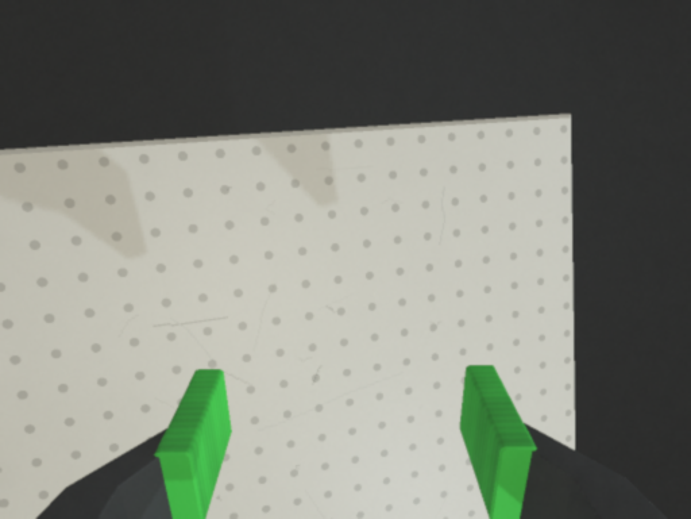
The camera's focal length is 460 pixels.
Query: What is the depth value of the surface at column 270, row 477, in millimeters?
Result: 195 millimeters
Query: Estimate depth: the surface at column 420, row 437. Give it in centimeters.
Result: 20.8 centimeters
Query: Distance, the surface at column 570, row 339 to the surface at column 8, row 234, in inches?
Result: 9.4 inches
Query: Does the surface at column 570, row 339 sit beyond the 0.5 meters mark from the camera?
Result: no
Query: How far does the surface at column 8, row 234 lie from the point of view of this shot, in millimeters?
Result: 161 millimeters
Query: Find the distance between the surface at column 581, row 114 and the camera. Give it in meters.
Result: 1.270 meters
